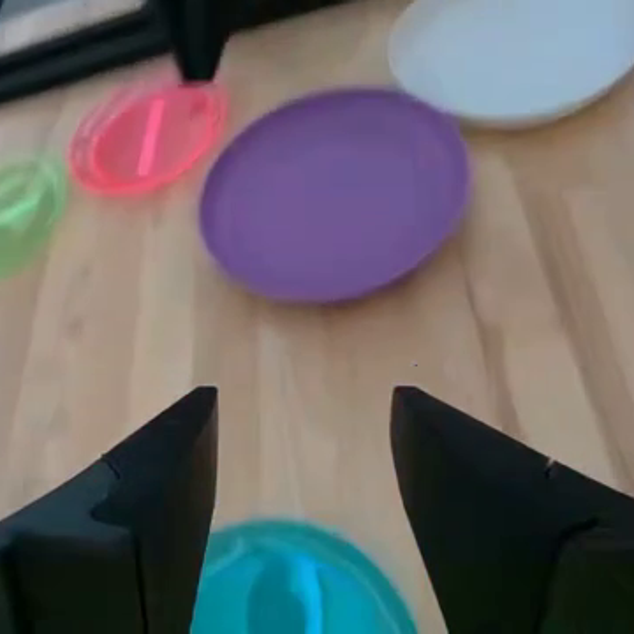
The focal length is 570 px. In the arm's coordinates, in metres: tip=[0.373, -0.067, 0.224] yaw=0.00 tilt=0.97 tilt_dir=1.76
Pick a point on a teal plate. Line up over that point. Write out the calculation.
Teal plate: at (293, 576)
Going straight down, the gripper lands at: (393, 599)
Offset right in the image ≈ -0.053 m
Offset up in the image ≈ 0.014 m
Image right, in the arm's axes = (cos(yaw), sin(yaw)) = (cos(0.00), sin(0.00)) = (1.000, 0.000)
Image up, in the arm's axes = (-sin(yaw), cos(yaw)) = (0.000, 1.000)
Move = offset right × image right + offset up × image up = -0.053 × (1.000, 0.000) + 0.014 × (0.000, 1.000) = (-0.053, 0.014) m
New position = tip + move = (0.373, -0.067) + (-0.053, 0.014) = (0.320, -0.053) m
Distance to move = √((-0.053)² + 0.014²) = 0.055 m
Lined up before moving (within 0.02 m)? 0.055 ≥ 0.02, so no
